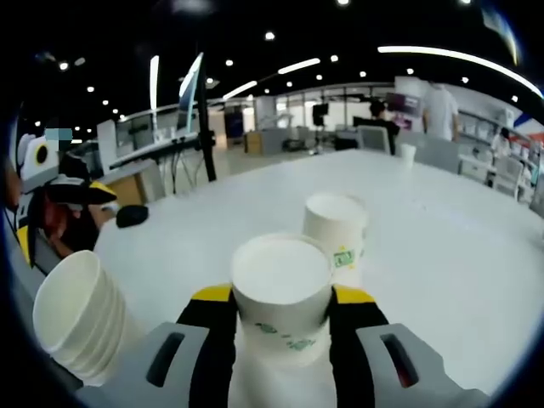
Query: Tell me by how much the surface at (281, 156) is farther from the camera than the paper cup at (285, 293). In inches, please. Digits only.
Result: 177.3
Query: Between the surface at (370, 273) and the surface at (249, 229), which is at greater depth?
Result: surface at (249, 229)
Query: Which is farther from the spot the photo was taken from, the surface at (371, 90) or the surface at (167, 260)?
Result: surface at (371, 90)
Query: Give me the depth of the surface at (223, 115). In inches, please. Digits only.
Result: 195.9
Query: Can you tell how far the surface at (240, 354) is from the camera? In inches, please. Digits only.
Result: 4.0
